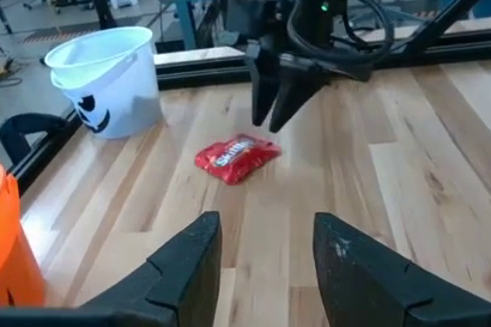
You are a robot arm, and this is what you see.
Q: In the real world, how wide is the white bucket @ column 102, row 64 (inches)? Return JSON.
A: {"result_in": 4.8}
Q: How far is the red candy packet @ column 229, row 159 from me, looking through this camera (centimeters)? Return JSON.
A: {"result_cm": 43.6}
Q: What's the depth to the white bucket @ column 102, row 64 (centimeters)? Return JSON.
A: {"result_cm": 47.0}
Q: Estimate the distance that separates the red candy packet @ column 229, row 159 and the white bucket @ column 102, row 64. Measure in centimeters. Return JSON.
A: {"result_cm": 19.7}
